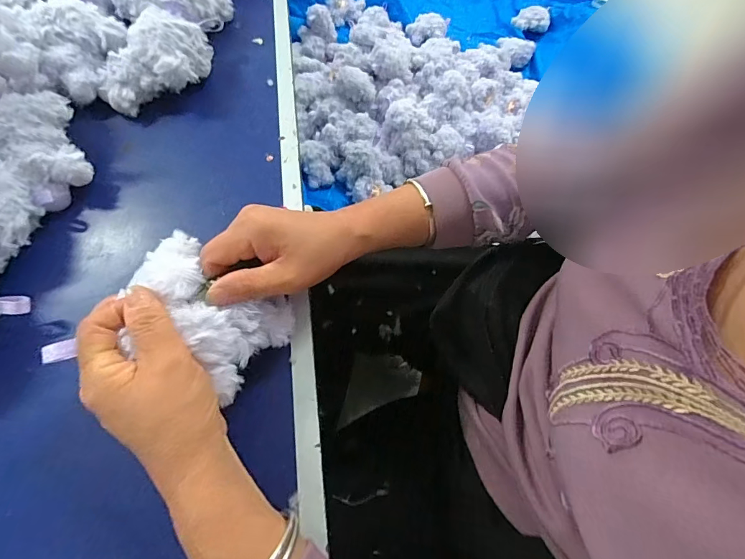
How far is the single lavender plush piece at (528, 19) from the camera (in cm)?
143.0
